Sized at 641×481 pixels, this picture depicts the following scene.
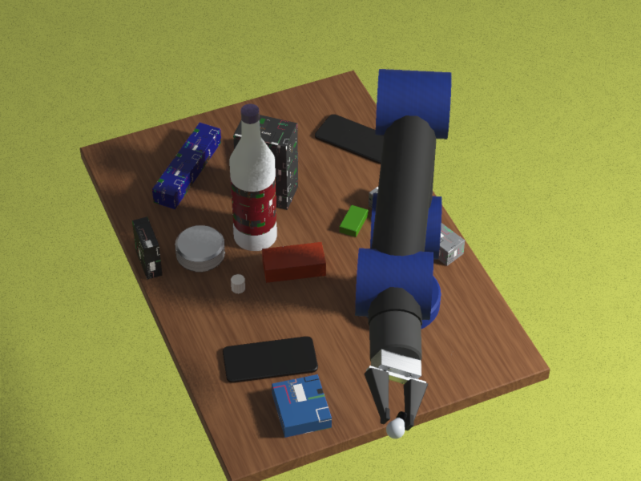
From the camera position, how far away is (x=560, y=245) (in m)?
3.917

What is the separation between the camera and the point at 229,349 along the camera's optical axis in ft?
8.270

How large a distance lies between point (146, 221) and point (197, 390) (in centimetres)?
32.4

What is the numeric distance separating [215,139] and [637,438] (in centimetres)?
132.3

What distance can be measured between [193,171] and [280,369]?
0.465 metres

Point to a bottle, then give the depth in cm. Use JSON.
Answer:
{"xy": [253, 186], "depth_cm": 255.6}

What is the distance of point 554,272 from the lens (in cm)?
385.7

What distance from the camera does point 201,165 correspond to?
2.798 meters

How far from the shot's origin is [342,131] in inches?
112.93

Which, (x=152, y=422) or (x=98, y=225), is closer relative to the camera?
(x=152, y=422)

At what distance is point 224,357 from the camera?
2.509 meters

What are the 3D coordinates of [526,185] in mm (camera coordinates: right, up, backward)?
(546, 146, -4060)

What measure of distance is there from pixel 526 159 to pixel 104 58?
124.6 centimetres

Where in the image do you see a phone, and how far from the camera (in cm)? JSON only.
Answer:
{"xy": [269, 359], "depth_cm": 250.7}

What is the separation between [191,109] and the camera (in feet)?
13.958

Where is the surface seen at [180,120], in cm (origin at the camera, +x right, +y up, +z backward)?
(-26.5, 22.7, -289.8)

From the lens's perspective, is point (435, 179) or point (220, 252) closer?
point (220, 252)

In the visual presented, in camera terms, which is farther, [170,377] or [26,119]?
[26,119]

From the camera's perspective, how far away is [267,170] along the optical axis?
2.545 metres
